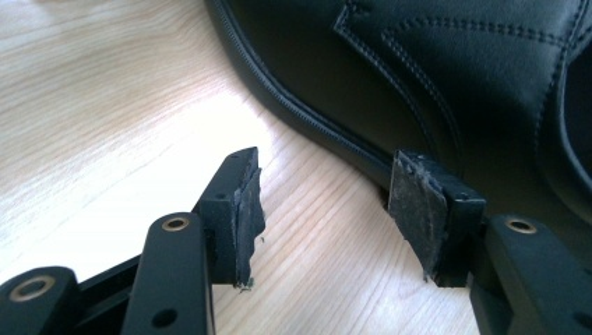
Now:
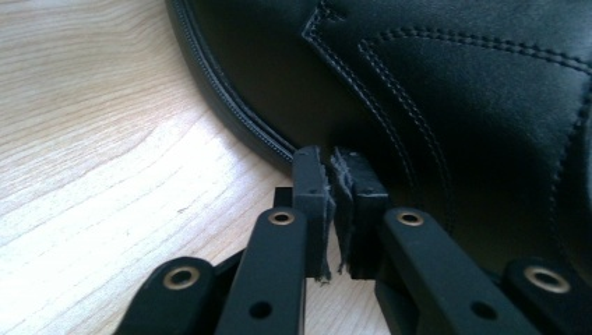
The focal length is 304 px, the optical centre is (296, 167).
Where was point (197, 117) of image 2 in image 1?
[242, 102]
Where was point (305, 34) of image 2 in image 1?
[336, 27]
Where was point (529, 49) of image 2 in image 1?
[516, 30]
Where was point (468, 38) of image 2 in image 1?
[469, 24]
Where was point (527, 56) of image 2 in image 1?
[514, 36]
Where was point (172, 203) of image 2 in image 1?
hidden
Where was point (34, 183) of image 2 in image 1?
[126, 164]
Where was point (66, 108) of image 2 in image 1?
[139, 102]
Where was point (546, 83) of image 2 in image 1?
[529, 55]
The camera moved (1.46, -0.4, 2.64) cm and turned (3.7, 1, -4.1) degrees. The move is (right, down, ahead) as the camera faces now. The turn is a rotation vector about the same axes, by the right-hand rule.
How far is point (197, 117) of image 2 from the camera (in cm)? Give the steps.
In image 1: (242, 102)
Lens distortion: small
Without the rotation = (242, 102) rotated by (-3.7, -1, 4.1) degrees = (241, 118)
Disparity in x = 241 − 197 = 44 px
Pixels from centre = 241 − 296 = -55 px
Depth = (focal length × move right − pixels from centre × move ahead) / disparity = (304 × 1.46 − (-55) × 2.64) / 44 = (443.84 − (-145.2)) / 44 = 589.04 / 44 = 13.4 cm
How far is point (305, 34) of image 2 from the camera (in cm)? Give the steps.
In image 1: (336, 27)
Lens distortion: small
Without the rotation = (336, 27) rotated by (-3.7, -1, 4.1) degrees = (339, 53)
Disparity in x = 339 − 305 = 34 px
Pixels from centre = 339 − 296 = 43 px
Depth = (focal length × move right − pixels from centre × move ahead) / disparity = (304 × 1.46 − 43 × 2.64) / 34 = (443.84 − 113.52) / 34 = 330.32 / 34 = 9.7 cm
